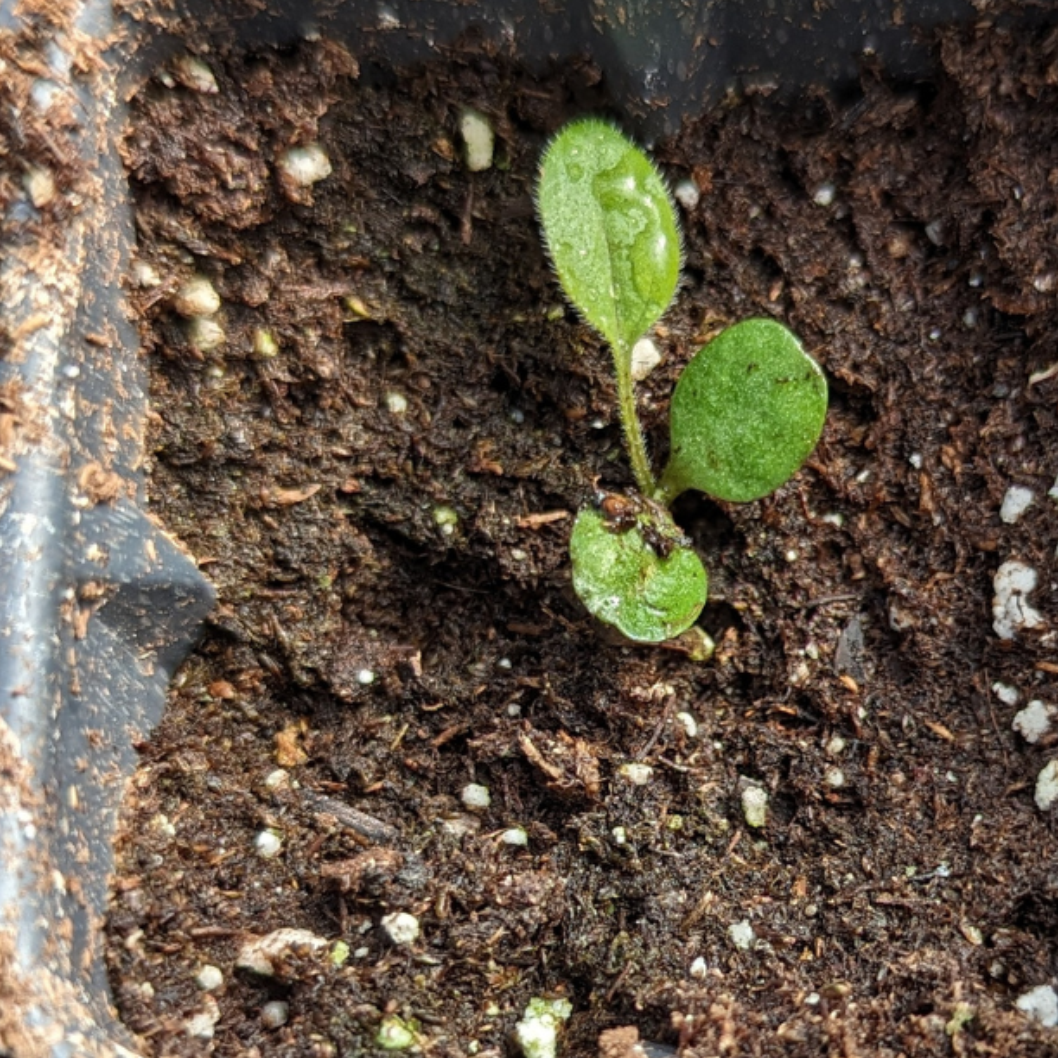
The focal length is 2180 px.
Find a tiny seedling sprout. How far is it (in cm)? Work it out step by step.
Location: (709, 395)
Opposite edges: (607, 121), (695, 621)
Size in pixels = √((695 − 607)² + (621 − 121)²) = 508 px
True size ≈ 1.9 cm
Distance = focal length × true size ÷ size in pixels = 2180 × 1.9 ÷ 508 = 8.2 cm
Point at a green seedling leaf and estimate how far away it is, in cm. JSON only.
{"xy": [607, 232], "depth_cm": 8.1}
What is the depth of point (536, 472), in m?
0.088
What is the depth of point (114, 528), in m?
0.083
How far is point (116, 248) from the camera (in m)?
0.084
